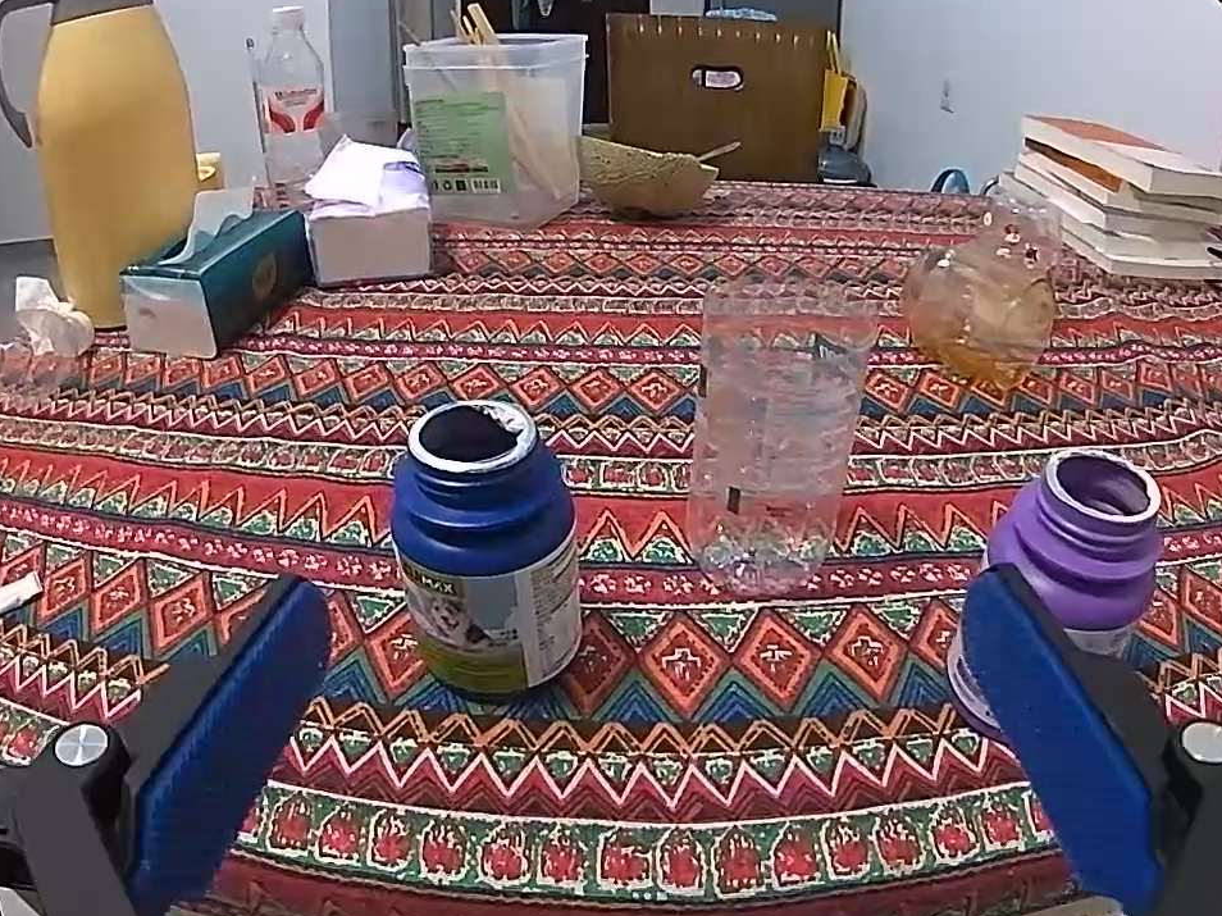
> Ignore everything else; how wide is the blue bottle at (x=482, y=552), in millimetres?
The span of the blue bottle at (x=482, y=552) from edge to edge is 58 mm.
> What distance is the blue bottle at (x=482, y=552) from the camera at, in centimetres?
The camera sees the blue bottle at (x=482, y=552) at a depth of 23.1 cm.
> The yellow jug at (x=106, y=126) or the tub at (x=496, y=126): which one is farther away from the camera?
Between the yellow jug at (x=106, y=126) and the tub at (x=496, y=126), the more distant from the lens is the tub.
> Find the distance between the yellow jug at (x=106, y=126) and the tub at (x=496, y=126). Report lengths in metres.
The segment joining the yellow jug at (x=106, y=126) and the tub at (x=496, y=126) has a length of 0.355 m.
